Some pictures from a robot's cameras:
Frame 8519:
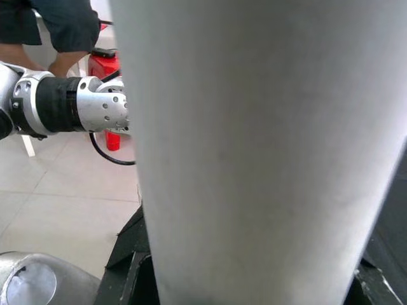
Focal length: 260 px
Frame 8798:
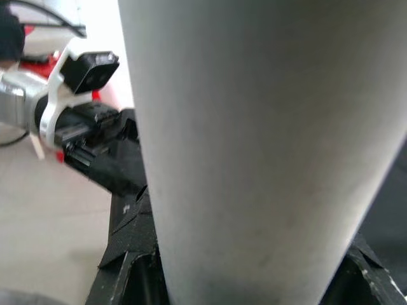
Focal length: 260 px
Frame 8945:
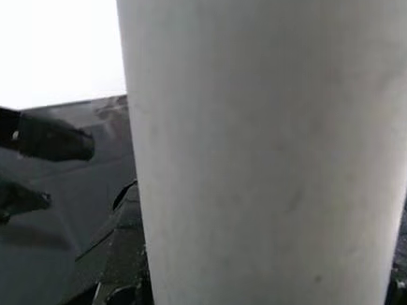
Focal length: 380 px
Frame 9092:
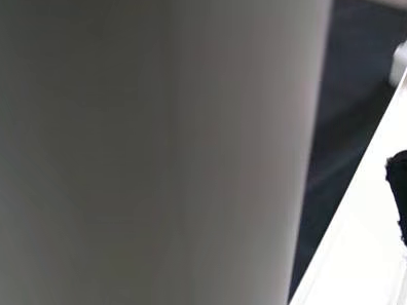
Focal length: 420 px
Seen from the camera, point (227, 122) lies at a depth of 5.5 centimetres.
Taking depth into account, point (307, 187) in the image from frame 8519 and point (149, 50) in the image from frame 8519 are 3.6 centimetres apart.
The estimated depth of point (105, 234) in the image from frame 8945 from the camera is 7.4 centimetres.
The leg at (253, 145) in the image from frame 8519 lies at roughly 4.2 centimetres from the camera.
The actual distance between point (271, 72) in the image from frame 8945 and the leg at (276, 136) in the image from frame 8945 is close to 0.8 centimetres.
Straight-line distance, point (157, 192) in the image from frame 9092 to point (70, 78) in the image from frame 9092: 2.5 centimetres.
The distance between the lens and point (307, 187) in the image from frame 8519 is 4.5 centimetres.
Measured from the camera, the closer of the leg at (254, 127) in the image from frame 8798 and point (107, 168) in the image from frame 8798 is the leg at (254, 127) in the image from frame 8798.
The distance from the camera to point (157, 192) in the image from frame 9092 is 5.4 centimetres.
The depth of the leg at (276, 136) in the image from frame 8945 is 4.4 centimetres.
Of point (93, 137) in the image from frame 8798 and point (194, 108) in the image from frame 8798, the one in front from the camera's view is point (194, 108) in the image from frame 8798.
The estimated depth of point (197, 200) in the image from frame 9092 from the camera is 5.8 centimetres.
